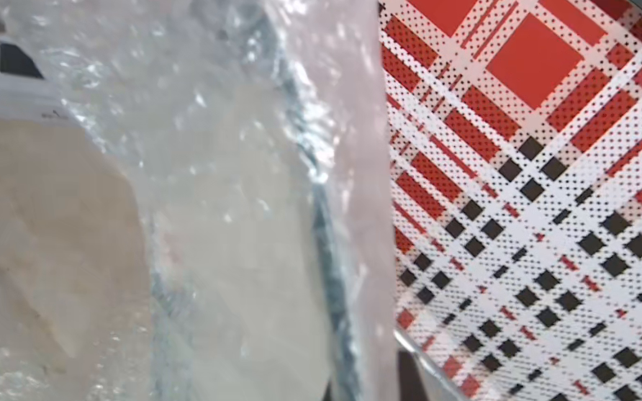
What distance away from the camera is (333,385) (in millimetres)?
74

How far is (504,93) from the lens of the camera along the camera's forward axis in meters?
0.502

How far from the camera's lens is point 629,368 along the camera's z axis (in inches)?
21.76

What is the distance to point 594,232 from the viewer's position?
20.30 inches

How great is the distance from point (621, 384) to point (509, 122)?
12.13 inches

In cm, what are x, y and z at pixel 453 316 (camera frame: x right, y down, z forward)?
(17.4, 13.3, 64.3)

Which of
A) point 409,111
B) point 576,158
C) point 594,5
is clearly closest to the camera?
point 594,5

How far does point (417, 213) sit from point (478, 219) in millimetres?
77

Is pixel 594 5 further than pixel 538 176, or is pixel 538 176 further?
pixel 538 176

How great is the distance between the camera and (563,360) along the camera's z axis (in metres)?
0.590

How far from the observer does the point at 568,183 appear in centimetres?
50.9

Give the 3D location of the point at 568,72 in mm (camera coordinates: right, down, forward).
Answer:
(253, -123, 464)

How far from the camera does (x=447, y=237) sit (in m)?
0.606

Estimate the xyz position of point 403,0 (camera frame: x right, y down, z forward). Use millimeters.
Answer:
(94, -212, 514)

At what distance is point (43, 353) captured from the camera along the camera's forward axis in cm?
43.1

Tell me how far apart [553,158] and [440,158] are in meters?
0.125

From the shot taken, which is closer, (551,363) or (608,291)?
(608,291)

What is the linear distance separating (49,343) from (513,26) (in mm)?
504

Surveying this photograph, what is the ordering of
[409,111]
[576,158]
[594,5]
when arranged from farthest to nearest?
[409,111] → [576,158] → [594,5]

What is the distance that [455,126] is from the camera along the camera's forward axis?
54.4 cm

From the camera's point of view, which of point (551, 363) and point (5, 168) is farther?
point (551, 363)

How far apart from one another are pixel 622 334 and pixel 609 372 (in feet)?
0.166

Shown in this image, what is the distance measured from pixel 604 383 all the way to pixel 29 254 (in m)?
0.620
